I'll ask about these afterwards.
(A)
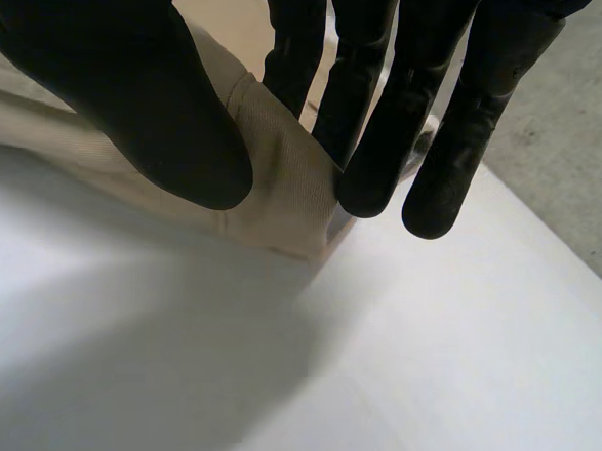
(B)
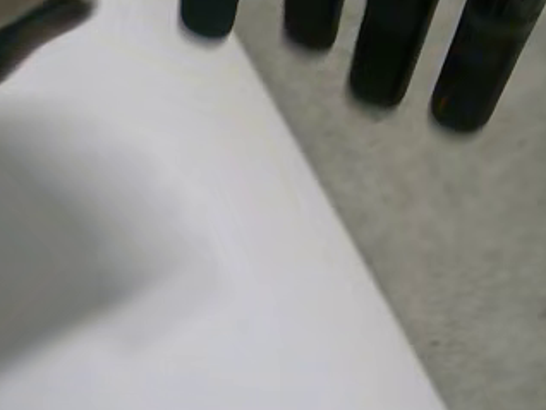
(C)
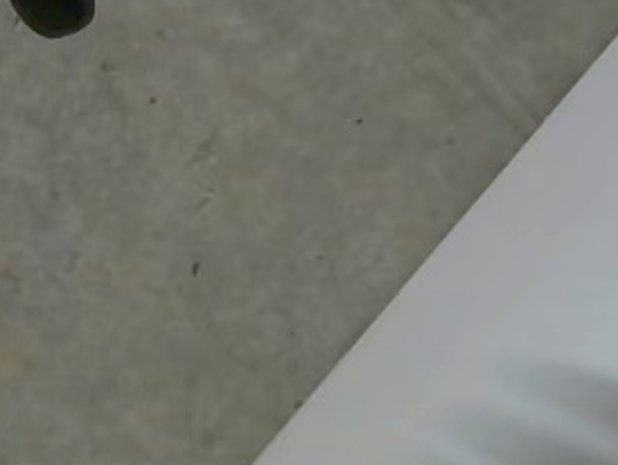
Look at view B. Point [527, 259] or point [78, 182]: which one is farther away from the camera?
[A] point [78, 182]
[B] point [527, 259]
[B] point [527, 259]

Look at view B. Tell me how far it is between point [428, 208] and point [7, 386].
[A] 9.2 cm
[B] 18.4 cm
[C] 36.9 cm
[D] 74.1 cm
[C] 36.9 cm

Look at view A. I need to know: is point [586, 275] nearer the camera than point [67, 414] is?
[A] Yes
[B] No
[B] No

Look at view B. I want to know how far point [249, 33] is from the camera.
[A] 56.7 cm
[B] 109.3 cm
[A] 56.7 cm

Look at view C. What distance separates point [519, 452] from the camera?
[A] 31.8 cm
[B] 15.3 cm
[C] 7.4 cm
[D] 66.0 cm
[A] 31.8 cm

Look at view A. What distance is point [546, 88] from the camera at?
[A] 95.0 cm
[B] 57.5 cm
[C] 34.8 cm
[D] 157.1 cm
[B] 57.5 cm

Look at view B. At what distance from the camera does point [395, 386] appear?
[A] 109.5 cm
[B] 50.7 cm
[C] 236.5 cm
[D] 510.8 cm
[B] 50.7 cm

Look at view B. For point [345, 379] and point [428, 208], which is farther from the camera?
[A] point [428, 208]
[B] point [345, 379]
[A] point [428, 208]

